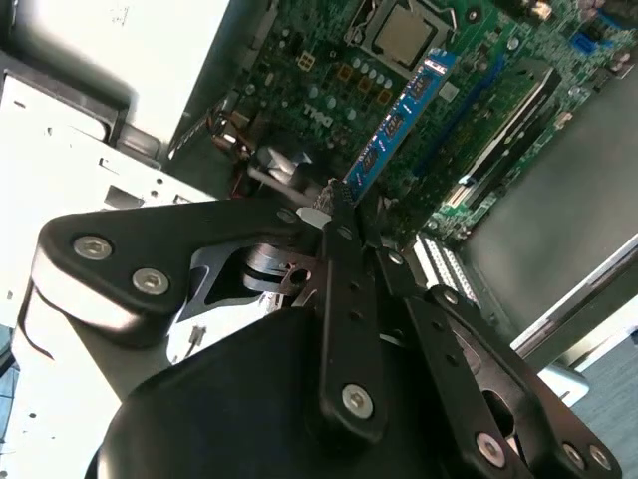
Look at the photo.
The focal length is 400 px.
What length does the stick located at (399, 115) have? Approx. 0.063 m.
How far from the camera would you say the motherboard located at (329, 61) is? Approx. 0.306 m.
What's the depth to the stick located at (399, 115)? Approx. 0.156 m.
